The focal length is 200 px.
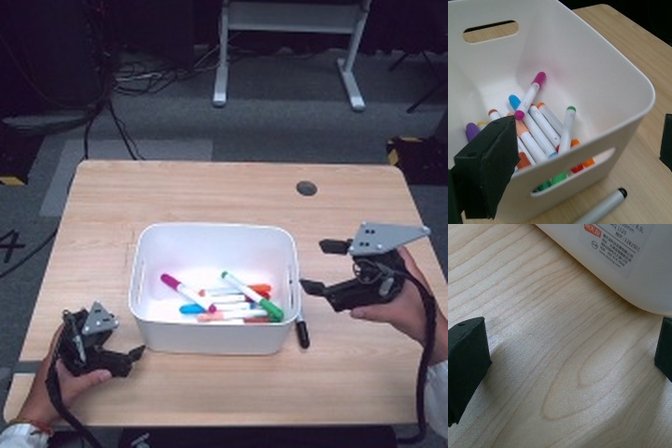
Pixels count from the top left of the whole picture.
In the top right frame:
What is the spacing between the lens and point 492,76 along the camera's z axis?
1.183 ft

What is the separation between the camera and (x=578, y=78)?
0.998 ft

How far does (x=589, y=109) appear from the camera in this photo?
12.10 inches

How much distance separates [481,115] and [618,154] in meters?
0.224

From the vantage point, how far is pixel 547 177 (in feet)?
0.490

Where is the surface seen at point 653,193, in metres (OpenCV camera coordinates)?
(0.125, 0.109, 0.261)

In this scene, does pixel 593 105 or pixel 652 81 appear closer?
pixel 593 105

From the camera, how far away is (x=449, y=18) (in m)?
0.271

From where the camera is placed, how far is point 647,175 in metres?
0.276

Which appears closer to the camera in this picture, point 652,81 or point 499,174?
point 499,174

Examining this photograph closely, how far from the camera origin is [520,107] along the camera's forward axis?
0.299m

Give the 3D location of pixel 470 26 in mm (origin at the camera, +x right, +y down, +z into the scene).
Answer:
(-124, -119, 290)

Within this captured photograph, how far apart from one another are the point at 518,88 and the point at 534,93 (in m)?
0.051

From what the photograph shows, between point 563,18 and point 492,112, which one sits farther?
point 492,112

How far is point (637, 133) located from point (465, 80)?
0.955 ft

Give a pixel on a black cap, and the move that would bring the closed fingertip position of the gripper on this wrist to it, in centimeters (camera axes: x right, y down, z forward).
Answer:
(622, 192), offset (6.3, 9.4, 13.7)

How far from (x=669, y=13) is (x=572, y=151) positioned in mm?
1688

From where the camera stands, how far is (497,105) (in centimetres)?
34.4
